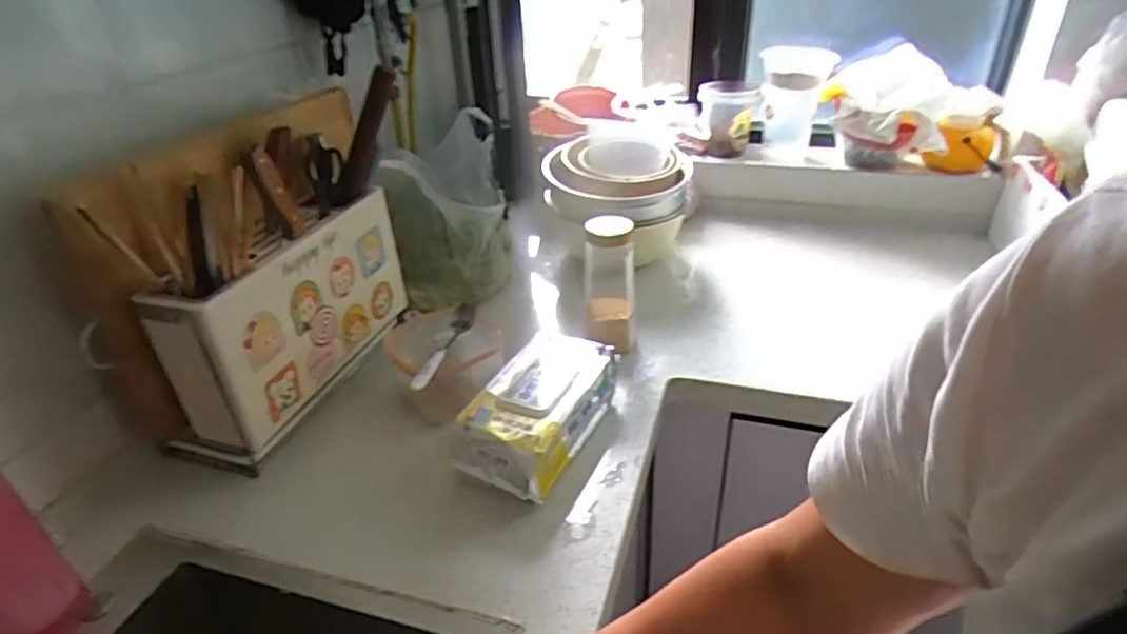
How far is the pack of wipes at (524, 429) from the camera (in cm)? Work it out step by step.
Endpoints: (585, 339), (481, 481)
Real span ≈ 21.8 cm
Apparent span = sqrt((585 - 481)^2 + (481 - 339)^2) = 176 px
Focal length ≈ 640 px
Distance from the camera = focal length * real span / apparent span = 640 * 21.8 / 176 = 79.3 cm
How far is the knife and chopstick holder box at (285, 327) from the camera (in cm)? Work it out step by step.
Endpoints: (169, 384), (403, 280)
Real span ≈ 34.0 cm
Apparent span = sqrt((403 - 169)^2 + (384 - 280)^2) = 256 px
Distance from the camera = focal length * real span / apparent span = 640 * 34.0 / 256 = 85.0 cm
